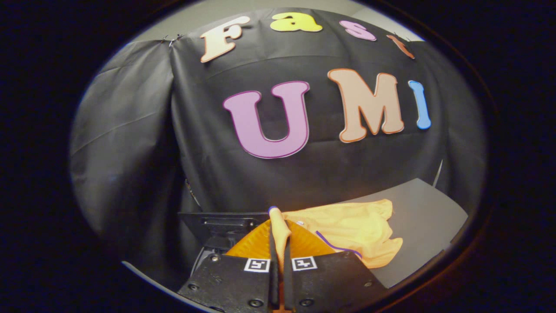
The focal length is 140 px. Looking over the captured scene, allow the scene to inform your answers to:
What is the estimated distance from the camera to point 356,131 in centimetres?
44.0

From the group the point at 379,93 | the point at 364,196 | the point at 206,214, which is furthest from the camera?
the point at 364,196

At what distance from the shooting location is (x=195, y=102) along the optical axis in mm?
416

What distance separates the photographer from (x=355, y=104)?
39.9 cm

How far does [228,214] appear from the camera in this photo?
31.2cm

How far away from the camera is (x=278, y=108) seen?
1.439 feet

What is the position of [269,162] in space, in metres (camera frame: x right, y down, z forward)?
(-0.043, 0.002, 0.512)

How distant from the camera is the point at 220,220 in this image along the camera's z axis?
0.312 metres

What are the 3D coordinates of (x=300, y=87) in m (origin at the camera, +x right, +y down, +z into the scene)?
(0.063, -0.280, 0.401)

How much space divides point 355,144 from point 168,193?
714mm

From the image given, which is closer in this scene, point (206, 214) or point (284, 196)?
point (206, 214)

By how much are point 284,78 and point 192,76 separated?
0.370 metres

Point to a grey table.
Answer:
(425, 212)

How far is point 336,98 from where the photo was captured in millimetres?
405

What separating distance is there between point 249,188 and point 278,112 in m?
0.341

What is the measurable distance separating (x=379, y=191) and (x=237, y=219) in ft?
1.973

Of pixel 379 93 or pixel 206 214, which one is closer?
pixel 206 214

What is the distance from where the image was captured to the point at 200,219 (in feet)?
1.053
